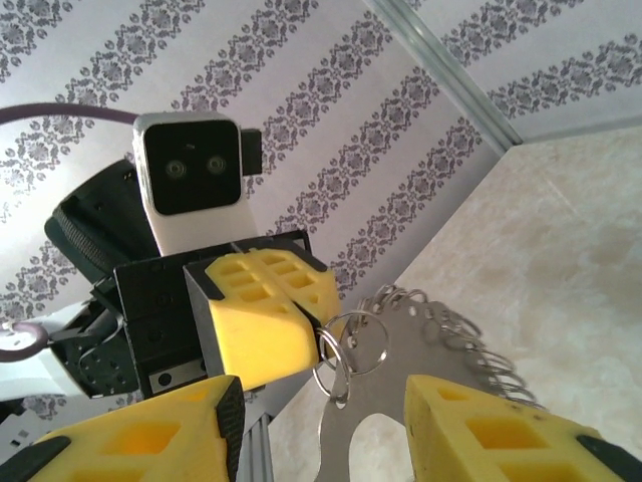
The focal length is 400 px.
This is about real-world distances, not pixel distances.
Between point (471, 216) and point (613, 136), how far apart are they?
0.227m

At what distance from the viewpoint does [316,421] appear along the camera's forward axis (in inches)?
24.28

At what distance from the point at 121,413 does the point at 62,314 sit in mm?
297

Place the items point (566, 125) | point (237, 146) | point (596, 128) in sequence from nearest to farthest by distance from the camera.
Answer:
point (237, 146), point (596, 128), point (566, 125)

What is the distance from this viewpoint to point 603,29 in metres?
0.486

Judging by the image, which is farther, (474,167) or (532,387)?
(474,167)

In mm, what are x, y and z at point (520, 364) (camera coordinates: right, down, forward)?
(202, 121, 398)

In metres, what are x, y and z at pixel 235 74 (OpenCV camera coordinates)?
(-0.151, -0.299, 0.689)

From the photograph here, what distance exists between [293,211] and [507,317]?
1.372 ft

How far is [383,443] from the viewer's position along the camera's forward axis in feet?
1.537

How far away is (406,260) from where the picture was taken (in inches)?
31.38

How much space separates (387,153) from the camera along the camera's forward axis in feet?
2.501

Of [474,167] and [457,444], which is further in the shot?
[474,167]

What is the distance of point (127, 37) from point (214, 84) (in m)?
0.153

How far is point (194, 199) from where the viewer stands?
0.609 feet

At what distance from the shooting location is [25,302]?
674mm

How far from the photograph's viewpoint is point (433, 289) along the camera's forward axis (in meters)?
0.619
